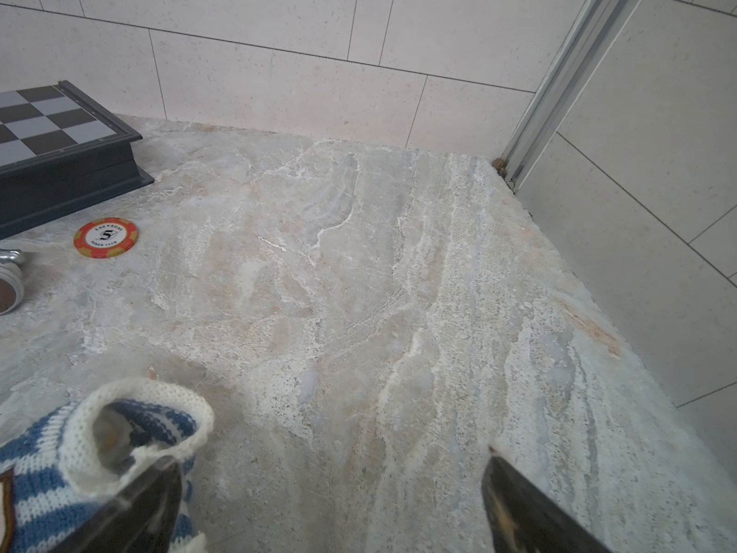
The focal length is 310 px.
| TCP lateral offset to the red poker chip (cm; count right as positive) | -15.7 |
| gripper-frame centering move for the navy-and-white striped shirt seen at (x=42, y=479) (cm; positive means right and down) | (-11.4, 3.1) |
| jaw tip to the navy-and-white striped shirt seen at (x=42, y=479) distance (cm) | 12.0 |
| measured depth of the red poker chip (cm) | 22.6 |
